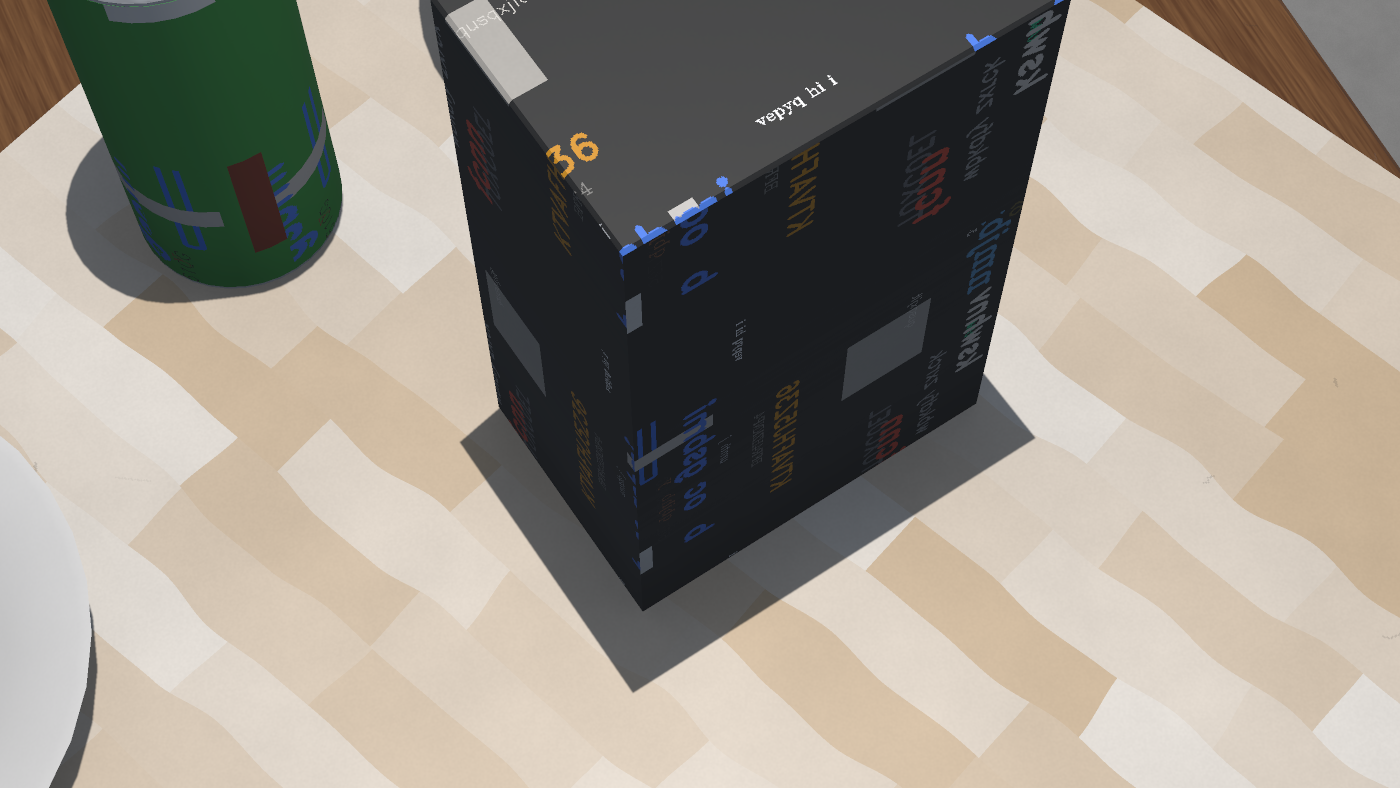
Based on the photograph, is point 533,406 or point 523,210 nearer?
point 523,210

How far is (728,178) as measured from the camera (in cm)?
44.4

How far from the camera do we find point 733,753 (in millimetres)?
583

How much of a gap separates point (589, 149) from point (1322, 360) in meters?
0.26

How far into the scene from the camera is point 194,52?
0.54 meters

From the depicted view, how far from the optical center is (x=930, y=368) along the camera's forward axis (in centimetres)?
58.1

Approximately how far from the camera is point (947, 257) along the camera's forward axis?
53.1 centimetres

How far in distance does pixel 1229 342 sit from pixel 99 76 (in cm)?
28.6

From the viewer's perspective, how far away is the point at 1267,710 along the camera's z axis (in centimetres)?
58.8

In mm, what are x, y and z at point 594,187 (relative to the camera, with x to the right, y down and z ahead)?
(-19, -37, 444)

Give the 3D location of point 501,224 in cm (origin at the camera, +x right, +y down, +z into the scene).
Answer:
(-4.1, -3.5, 51.0)

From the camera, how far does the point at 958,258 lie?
53.5 centimetres

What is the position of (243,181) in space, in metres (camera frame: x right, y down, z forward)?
(-0.109, -0.051, 0.589)

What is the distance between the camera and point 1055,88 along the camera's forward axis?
2.177ft

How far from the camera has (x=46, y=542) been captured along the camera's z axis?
588mm

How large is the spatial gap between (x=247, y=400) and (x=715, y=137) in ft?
0.71

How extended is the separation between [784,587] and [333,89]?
186mm

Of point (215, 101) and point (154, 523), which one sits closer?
point (215, 101)

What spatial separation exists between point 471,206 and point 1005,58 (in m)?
0.12

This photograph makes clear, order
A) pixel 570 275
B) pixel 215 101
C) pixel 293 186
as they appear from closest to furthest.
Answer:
1. pixel 570 275
2. pixel 215 101
3. pixel 293 186

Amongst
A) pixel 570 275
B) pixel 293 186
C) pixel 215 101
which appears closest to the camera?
pixel 570 275

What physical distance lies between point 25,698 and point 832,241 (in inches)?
8.90
